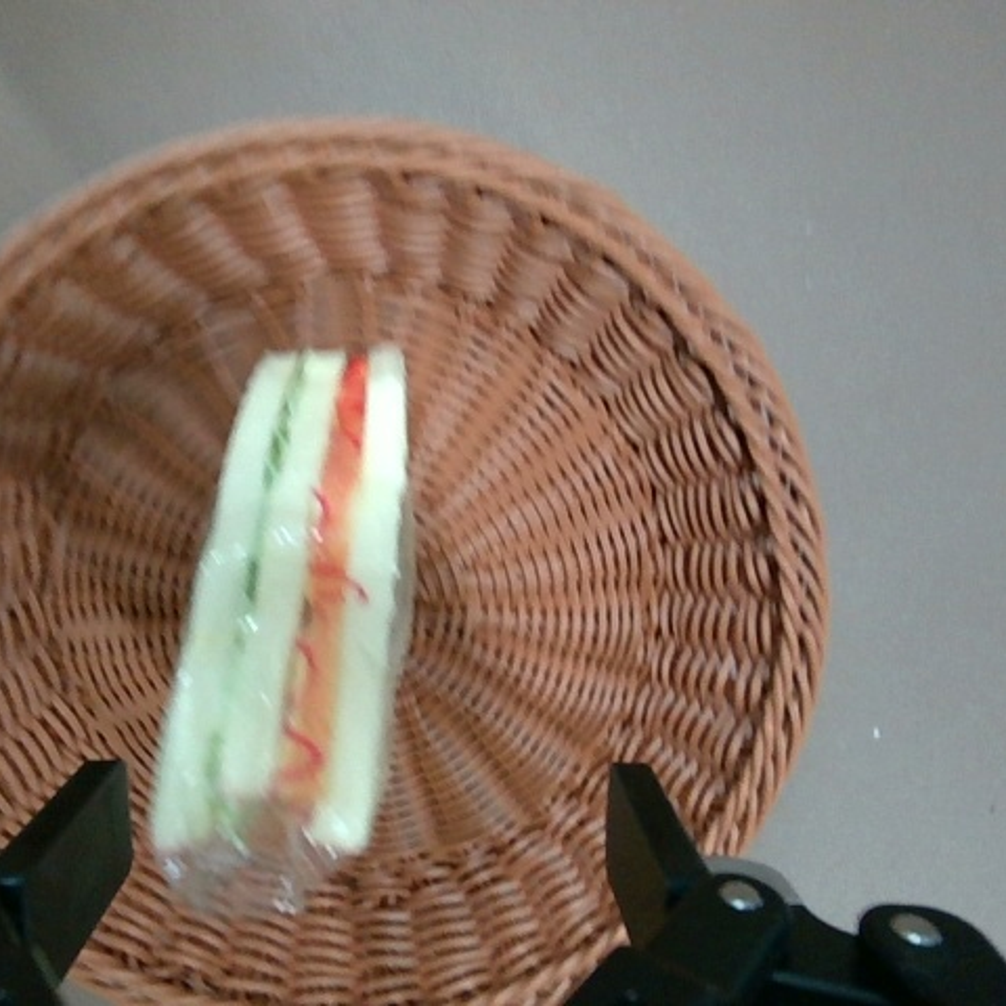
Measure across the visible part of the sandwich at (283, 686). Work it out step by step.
Physical size ≈ 15.6 cm
Edges: (248, 912), (337, 353)
Apparent size = √((337 − 248)² + (912 − 353)²) = 566 px
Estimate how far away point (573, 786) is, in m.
0.30
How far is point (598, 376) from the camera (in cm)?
27.1
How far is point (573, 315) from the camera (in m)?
0.26
